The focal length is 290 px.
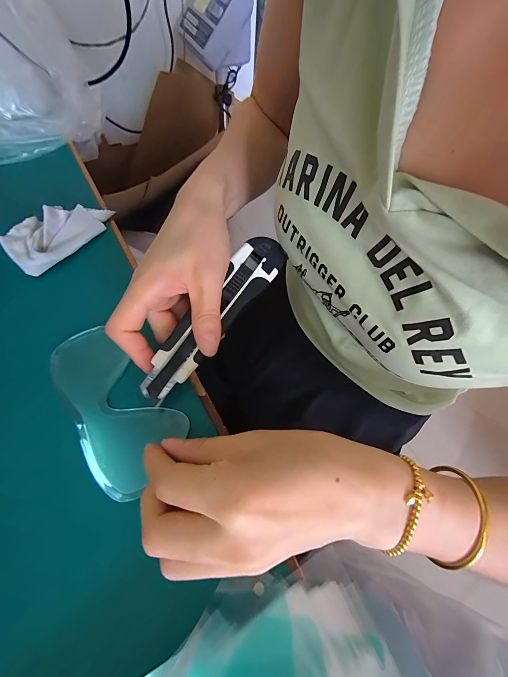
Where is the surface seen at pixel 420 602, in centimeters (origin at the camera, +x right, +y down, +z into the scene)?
(21.5, 34.1, 36.9)

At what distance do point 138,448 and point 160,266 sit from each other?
0.130 meters

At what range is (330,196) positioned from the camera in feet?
0.591

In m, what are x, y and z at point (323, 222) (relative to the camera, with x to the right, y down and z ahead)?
(0.046, -0.077, 0.189)

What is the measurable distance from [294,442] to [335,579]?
0.295 ft

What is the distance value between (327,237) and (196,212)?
9.6 cm

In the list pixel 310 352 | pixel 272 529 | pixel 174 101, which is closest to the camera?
pixel 272 529

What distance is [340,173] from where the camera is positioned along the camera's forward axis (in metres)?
0.170

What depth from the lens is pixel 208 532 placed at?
13.0 centimetres

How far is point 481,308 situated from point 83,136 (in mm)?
525

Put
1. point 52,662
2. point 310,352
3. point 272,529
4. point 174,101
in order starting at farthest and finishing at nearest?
point 174,101 > point 310,352 > point 52,662 > point 272,529

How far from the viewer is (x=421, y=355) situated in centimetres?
17.1

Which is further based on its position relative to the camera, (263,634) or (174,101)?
(174,101)

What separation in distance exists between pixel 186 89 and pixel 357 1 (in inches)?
51.51

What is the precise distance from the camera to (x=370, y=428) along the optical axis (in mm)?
315

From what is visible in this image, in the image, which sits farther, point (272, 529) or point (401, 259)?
point (401, 259)

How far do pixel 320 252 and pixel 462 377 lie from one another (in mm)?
116

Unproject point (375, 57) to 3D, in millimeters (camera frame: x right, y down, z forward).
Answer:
(56, -130, 132)

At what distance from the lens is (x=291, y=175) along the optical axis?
0.200m

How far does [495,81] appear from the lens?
0.109 meters

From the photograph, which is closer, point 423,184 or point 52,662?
point 423,184

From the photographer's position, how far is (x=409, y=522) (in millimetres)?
152

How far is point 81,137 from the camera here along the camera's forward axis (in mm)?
410
